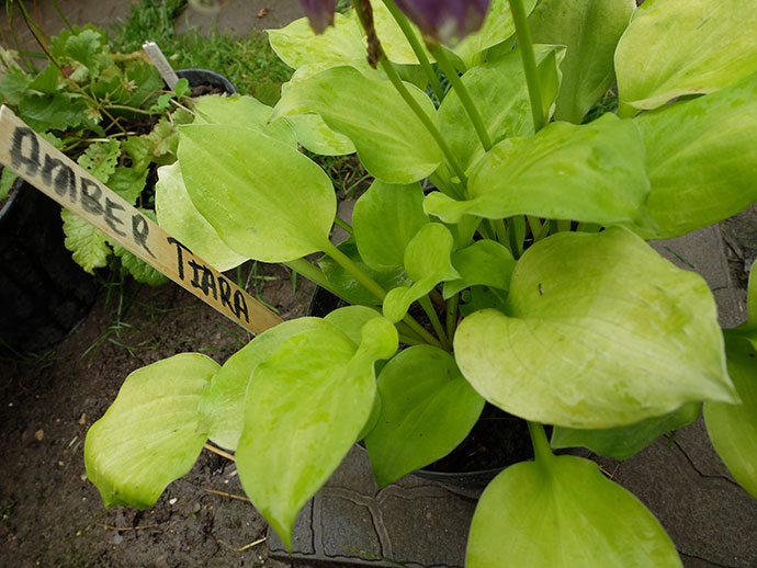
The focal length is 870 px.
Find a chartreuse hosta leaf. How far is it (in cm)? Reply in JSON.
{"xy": [597, 334], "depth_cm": 41.5}
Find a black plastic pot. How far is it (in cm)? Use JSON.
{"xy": [489, 439], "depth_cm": 60.3}
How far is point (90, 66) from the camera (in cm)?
86.6
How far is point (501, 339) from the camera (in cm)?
44.3
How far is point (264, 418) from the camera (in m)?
0.445
